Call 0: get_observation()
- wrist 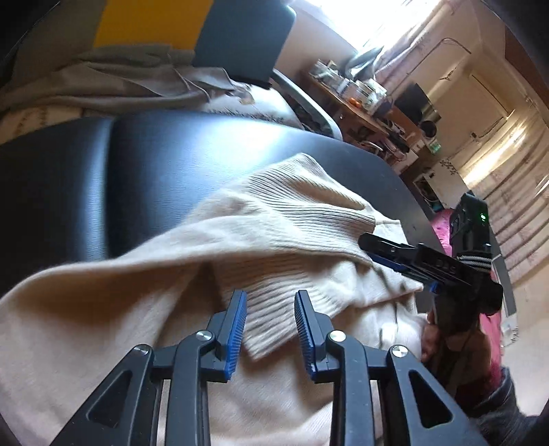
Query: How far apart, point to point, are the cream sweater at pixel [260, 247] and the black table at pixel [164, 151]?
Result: 179 mm
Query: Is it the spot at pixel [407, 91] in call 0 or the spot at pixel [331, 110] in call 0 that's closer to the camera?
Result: the spot at pixel [331, 110] in call 0
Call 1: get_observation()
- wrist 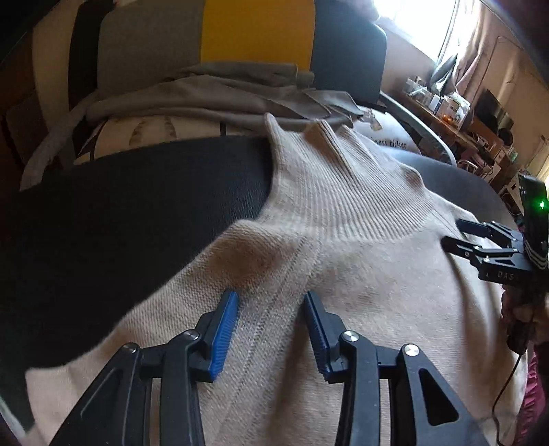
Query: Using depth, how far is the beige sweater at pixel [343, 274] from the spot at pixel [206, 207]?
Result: 126 mm
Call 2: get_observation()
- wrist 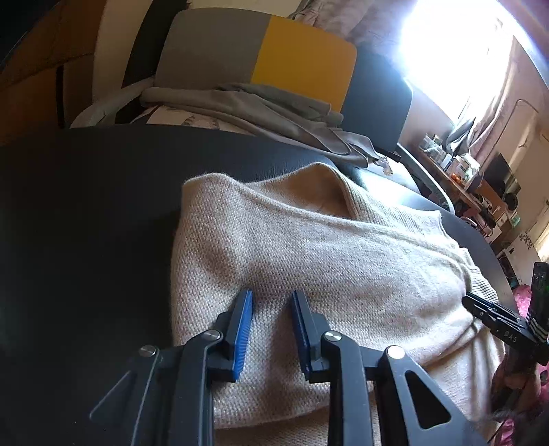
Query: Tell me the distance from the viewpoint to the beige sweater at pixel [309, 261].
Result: 137 mm
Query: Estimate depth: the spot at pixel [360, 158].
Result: 590 mm
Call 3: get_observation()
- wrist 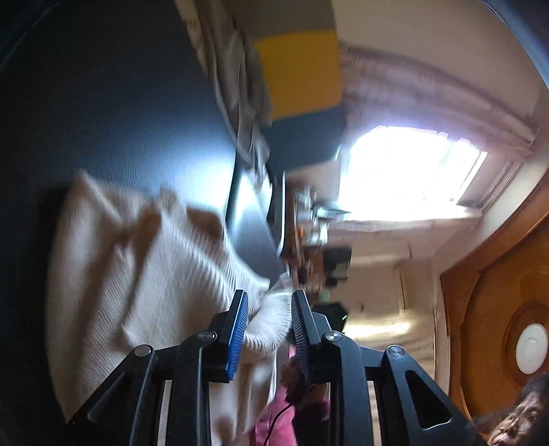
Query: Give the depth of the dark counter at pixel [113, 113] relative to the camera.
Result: 110 mm
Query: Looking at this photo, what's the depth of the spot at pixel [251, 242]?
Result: 464 mm
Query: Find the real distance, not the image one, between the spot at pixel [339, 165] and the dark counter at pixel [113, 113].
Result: 1577 mm
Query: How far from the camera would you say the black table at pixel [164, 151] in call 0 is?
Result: 218 mm
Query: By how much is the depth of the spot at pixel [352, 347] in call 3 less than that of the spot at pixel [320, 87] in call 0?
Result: 927 mm
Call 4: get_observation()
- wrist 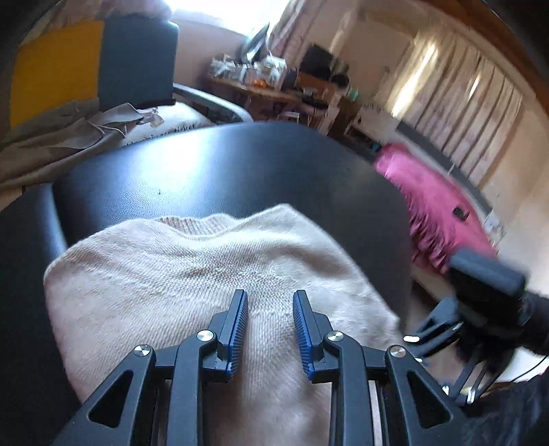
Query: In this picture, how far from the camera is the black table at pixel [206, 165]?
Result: 347 mm
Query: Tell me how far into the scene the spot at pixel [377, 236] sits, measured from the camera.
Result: 396 mm
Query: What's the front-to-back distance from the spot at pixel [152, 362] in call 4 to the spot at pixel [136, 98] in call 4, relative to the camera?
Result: 520 mm
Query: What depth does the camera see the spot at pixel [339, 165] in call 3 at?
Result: 1476 mm
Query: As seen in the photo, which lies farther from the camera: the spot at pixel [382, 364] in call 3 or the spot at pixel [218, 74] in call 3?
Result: the spot at pixel [218, 74] in call 3
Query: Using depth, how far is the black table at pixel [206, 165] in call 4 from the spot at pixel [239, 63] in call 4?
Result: 1259 mm
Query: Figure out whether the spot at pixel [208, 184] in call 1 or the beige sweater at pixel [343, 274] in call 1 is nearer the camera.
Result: the beige sweater at pixel [343, 274] in call 1
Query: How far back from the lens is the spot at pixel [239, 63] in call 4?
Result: 1053 mm
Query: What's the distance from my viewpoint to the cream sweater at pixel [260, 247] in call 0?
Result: 150 mm
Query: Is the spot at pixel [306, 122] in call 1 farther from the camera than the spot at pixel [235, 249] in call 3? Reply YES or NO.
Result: YES
